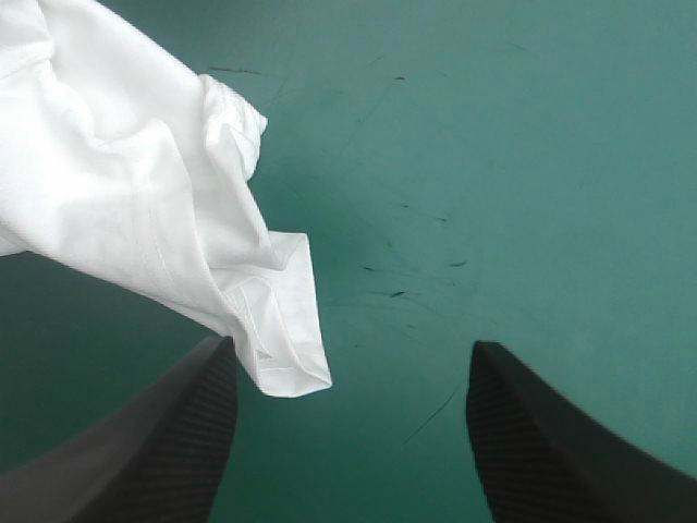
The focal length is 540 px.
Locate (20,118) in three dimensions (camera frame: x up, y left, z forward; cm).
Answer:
(4.4, 12.2, 20.3)

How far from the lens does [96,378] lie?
0.245 meters

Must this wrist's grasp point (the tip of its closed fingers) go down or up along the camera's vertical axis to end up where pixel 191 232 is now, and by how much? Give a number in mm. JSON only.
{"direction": "up", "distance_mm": 34}

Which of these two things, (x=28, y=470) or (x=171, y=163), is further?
(x=171, y=163)

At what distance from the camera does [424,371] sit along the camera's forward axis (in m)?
0.267

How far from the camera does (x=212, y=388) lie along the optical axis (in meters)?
0.102

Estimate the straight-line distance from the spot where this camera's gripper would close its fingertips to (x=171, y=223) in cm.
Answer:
11.0

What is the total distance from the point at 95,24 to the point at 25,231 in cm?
8.3

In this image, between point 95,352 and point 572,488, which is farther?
point 95,352

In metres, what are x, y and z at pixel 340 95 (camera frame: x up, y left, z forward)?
(0.064, 0.003, 0.243)

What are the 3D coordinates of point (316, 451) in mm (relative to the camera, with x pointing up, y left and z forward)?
(-105, 15, 265)

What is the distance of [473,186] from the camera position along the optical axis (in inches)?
10.14

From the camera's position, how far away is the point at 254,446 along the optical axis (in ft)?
0.853

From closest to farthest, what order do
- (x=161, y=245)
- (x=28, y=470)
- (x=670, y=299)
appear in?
(x=28, y=470)
(x=161, y=245)
(x=670, y=299)

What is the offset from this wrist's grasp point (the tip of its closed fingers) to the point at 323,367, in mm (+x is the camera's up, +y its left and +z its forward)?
(-30, 12, 133)

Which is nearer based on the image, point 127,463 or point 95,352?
point 127,463

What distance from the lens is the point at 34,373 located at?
0.241m

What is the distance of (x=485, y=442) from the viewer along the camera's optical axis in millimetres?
110

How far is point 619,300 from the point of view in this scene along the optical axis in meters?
0.276

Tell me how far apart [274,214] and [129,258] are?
6.9 cm

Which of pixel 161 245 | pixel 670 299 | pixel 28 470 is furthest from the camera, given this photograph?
pixel 670 299

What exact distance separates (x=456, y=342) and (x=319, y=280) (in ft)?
0.248

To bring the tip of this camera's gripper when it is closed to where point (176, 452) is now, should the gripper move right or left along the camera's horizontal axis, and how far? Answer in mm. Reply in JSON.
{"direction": "left", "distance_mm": 28}

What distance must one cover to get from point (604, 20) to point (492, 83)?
61 millimetres

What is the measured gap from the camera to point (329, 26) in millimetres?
238

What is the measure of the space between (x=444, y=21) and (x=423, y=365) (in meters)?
0.163

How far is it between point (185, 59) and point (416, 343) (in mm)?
168
